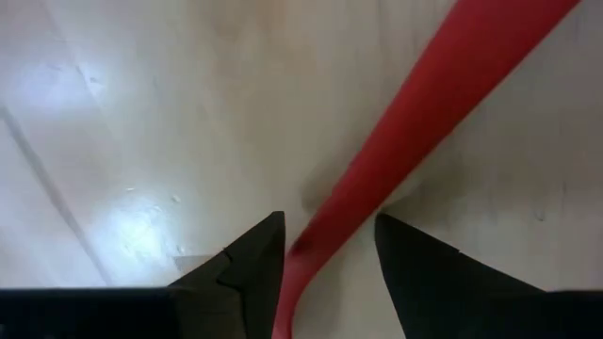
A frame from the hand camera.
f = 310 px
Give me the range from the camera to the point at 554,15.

7.4 centimetres

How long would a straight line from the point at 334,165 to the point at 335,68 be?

3.2 centimetres

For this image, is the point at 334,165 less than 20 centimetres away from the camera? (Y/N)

Y

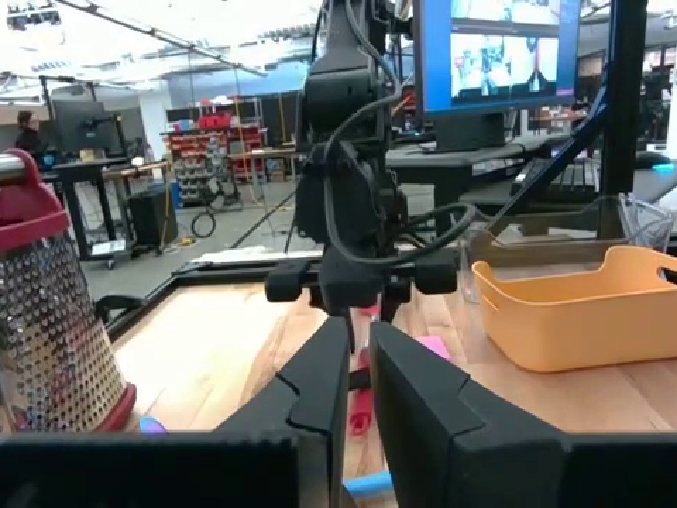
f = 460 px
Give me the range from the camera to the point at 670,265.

51.3 centimetres

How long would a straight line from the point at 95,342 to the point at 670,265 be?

59.9 centimetres

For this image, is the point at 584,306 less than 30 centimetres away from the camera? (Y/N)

N

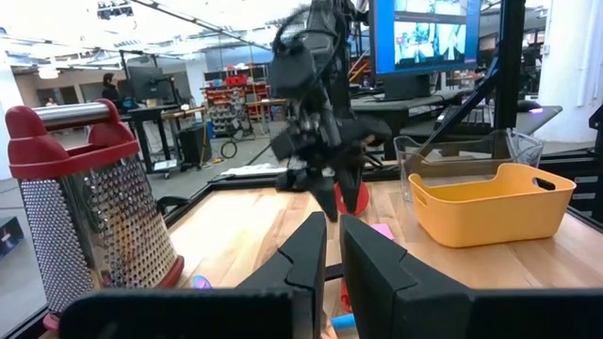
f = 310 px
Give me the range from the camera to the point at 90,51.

482.1 centimetres

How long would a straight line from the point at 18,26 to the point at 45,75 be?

69.6 centimetres

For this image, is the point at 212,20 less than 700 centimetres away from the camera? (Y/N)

Y

